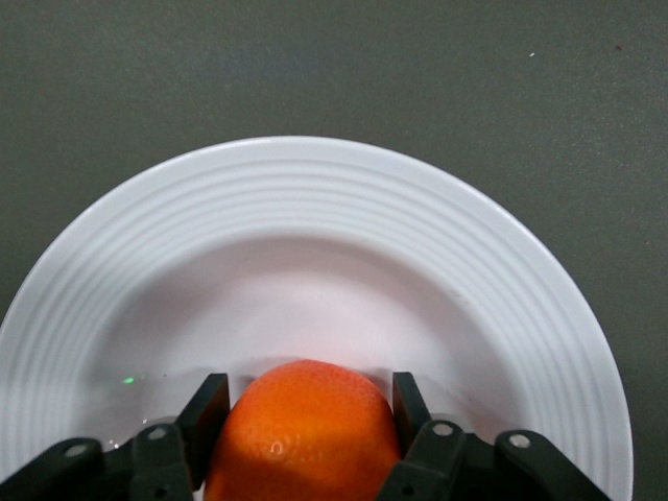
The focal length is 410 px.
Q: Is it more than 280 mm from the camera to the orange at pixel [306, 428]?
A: No.
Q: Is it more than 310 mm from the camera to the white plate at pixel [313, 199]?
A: No.
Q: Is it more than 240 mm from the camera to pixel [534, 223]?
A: No.
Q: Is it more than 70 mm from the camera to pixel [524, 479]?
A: Yes.
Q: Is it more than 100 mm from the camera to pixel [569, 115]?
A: Yes.
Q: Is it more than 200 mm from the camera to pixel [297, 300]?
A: No.
